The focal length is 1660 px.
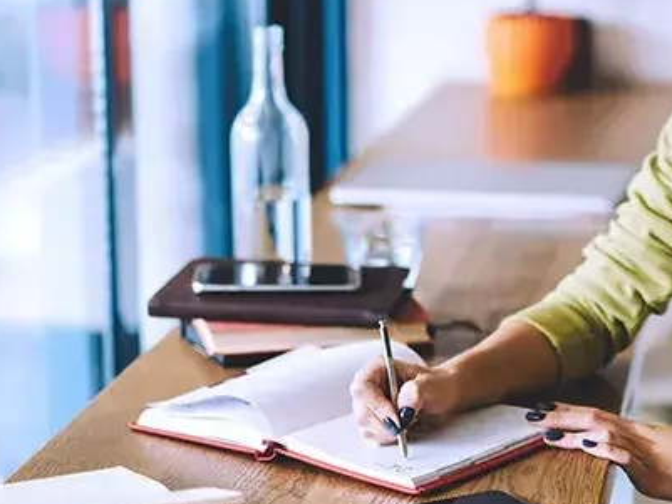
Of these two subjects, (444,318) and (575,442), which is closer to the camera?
(575,442)

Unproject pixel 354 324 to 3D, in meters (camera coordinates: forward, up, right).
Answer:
(1.57, -0.07, 0.02)

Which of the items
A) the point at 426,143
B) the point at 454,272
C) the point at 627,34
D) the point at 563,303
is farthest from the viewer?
the point at 627,34

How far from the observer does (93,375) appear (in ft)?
7.93

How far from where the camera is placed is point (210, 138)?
2856mm

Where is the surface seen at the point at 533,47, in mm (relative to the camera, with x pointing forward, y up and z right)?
(2880, 358, 345)

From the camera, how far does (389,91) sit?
10.3 ft

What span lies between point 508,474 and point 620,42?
73.4 inches

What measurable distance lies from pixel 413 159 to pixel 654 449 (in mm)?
1155

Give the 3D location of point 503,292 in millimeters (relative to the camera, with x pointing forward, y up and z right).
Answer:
(1796, -44, 182)

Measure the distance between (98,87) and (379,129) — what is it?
0.94 m

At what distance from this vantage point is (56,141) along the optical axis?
7.54 feet

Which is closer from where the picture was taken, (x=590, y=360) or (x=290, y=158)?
(x=590, y=360)

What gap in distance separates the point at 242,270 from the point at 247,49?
1375 mm

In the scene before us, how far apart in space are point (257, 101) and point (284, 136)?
51mm

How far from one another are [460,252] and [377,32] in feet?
3.91

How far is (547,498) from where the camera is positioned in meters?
1.20

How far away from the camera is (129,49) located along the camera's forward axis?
2396 mm

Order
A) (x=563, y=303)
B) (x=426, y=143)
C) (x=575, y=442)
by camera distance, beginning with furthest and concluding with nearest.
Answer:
(x=426, y=143)
(x=563, y=303)
(x=575, y=442)

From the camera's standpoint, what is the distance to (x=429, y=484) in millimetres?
1218

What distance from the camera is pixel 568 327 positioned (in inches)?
59.2

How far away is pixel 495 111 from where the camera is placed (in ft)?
9.14

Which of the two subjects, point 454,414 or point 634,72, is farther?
point 634,72
